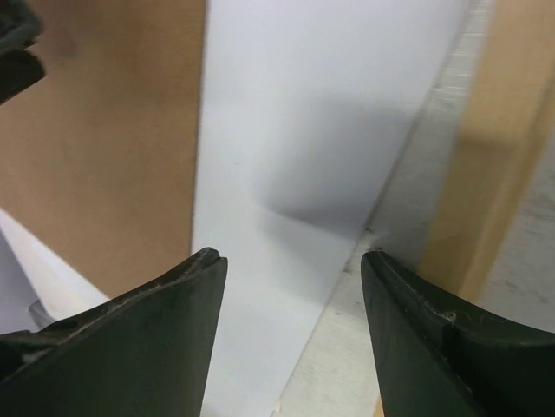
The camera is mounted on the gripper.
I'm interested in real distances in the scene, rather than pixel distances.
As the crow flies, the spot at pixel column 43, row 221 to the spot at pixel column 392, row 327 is 34.7 cm.
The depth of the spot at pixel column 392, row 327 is 9.8 cm.
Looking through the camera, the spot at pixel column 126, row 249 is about 27.5 cm away.
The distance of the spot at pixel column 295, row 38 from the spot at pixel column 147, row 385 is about 10.7 cm.
